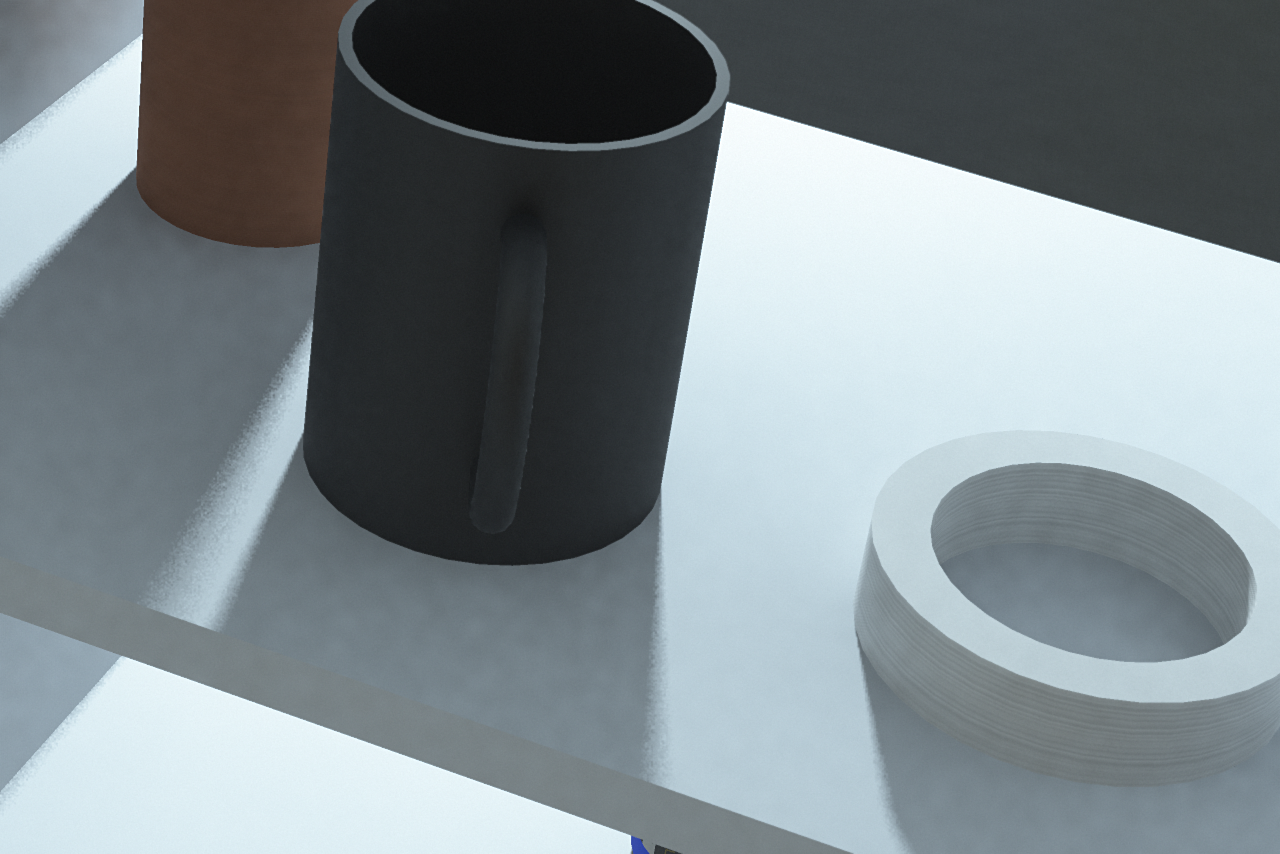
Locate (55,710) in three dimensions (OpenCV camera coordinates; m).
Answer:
(-0.194, 0.094, 0.965)

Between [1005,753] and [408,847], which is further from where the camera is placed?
[408,847]

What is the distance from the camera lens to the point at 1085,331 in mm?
799

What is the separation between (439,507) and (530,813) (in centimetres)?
32.2

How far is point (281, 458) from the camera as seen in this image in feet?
2.287

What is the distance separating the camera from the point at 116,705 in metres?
0.985

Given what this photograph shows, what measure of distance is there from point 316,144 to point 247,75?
0.028 m

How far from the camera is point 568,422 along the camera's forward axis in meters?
0.655

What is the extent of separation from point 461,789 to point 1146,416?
30.9 cm

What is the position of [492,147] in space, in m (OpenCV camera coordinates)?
(-0.031, -0.059, 0.613)

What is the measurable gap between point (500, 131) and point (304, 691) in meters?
0.151

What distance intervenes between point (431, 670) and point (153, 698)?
14.73 inches

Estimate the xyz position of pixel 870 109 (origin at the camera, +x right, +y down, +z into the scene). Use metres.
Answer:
(0.228, -0.314, 2.868)

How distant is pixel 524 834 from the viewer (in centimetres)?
95.9

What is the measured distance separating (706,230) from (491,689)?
0.219m

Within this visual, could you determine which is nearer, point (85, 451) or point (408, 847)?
point (85, 451)

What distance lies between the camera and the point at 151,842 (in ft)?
3.057

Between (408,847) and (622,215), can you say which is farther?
(408,847)

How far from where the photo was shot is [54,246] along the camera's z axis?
0.763 m

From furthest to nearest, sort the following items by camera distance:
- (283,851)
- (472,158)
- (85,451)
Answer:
(283,851)
(85,451)
(472,158)

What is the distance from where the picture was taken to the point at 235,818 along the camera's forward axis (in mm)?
946

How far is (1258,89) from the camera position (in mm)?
3028

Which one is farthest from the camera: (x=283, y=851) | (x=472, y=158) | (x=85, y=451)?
(x=283, y=851)
